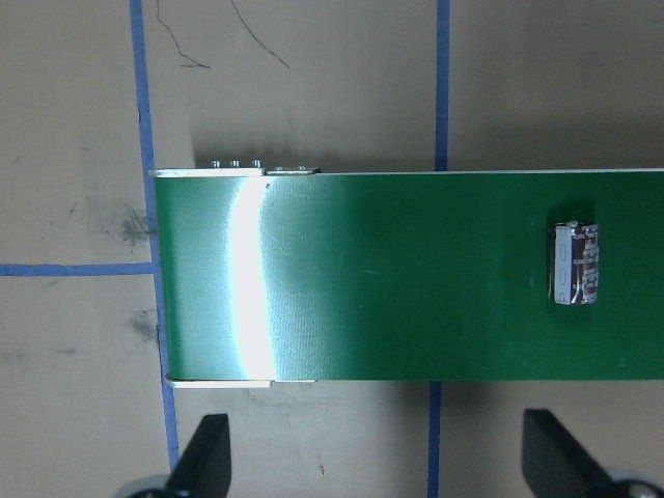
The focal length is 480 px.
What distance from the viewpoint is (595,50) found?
37.7 cm

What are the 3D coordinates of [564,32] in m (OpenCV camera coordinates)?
(0.179, -0.169, 0.375)

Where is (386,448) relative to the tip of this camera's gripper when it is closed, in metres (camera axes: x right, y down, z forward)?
(0.034, 0.126, 0.281)

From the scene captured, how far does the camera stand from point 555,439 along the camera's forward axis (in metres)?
0.125

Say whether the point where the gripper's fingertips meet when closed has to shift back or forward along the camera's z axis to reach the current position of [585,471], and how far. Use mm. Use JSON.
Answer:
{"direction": "back", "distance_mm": 50}

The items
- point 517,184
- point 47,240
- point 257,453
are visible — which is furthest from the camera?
point 257,453

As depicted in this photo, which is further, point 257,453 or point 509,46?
point 257,453

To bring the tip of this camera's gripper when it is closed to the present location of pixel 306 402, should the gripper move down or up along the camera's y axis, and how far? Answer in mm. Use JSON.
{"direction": "down", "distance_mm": 81}

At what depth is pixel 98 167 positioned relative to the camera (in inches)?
15.97

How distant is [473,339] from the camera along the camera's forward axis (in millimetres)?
347

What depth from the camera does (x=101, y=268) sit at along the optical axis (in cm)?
42.1

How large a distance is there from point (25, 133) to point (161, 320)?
7.65 inches

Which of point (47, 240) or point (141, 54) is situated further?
point (47, 240)

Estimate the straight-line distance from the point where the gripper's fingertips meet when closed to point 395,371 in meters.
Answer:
0.196

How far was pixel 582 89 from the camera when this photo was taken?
382 mm

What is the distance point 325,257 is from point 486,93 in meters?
0.188

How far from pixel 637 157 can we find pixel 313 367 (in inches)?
12.21

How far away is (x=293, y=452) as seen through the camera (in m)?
0.445

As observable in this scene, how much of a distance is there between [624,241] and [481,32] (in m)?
0.191

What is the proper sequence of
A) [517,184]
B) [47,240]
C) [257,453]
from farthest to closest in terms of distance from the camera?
[257,453], [47,240], [517,184]

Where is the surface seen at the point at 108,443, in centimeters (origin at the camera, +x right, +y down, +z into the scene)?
(-21.5, 18.4, 45.0)

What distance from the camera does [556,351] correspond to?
1.138 feet

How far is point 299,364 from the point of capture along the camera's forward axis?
35.3 cm

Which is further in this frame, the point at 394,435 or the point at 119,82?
the point at 394,435

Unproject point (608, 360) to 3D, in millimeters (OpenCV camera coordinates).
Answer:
(197, 82, 348)

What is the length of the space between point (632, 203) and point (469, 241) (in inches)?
4.52

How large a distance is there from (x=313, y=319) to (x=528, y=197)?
0.174m
